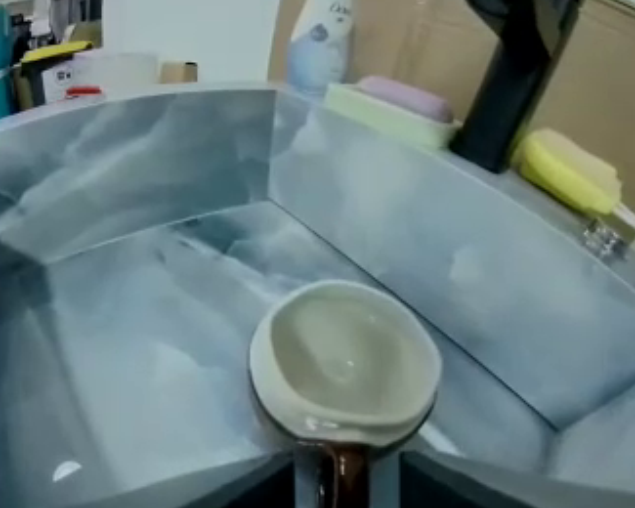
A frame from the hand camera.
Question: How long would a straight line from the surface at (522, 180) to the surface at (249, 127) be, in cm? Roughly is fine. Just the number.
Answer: 27

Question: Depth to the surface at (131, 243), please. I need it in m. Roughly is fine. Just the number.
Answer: 0.27

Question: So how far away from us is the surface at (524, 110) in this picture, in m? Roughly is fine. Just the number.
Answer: 0.19

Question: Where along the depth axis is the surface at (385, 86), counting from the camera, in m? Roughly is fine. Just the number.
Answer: 0.26

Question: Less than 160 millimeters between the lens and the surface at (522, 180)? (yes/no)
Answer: No.

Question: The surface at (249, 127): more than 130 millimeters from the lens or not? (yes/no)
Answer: Yes.

